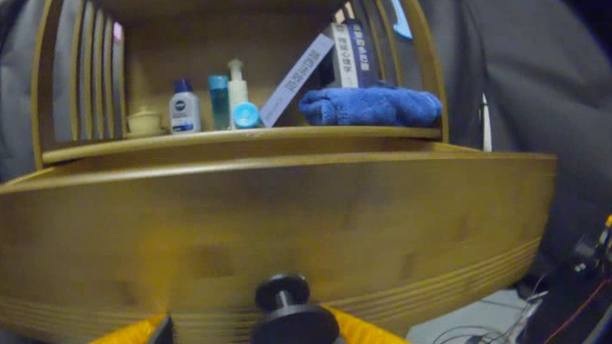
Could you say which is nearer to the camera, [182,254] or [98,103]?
[182,254]

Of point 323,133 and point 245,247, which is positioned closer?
point 245,247

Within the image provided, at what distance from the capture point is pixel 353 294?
129 millimetres

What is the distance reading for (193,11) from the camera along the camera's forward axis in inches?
21.69

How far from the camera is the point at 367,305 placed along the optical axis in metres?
0.133

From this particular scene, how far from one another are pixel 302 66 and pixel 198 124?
0.817 feet

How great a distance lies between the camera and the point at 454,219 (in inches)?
5.44

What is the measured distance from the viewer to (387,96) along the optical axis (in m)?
0.337

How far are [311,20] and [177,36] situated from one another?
1.132ft

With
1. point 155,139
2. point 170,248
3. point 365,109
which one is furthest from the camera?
point 365,109

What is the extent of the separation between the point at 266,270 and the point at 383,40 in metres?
0.525

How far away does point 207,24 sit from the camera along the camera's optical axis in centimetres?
58.8

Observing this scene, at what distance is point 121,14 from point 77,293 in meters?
0.703

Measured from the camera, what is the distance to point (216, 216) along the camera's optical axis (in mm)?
102

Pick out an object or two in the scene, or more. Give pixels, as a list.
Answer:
- round black knob (293, 326)

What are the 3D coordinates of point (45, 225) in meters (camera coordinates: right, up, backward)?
(-0.112, -0.024, -0.081)

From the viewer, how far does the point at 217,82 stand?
534mm

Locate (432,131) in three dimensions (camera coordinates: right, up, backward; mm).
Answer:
(176, 67, -356)
